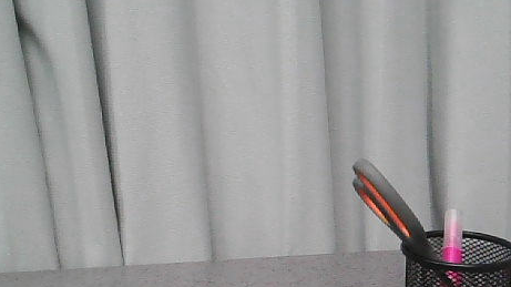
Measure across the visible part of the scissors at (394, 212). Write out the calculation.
Physical size ≈ 8.9 cm
Edge pixels: (353, 166), (434, 256)
Apparent size = sqrt((434 - 353)^2 + (256 - 166)^2) = 121 px
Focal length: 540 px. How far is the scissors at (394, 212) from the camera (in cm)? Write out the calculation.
Distance from the camera = focal length * physical size / apparent size = 540 * 8.9 / 121 = 39.7 cm
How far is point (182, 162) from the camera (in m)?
0.650
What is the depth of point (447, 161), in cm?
72.7
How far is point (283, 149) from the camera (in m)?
0.663
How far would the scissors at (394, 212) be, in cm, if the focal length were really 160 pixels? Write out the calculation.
Distance from the camera = focal length * physical size / apparent size = 160 * 8.9 / 121 = 11.8 cm
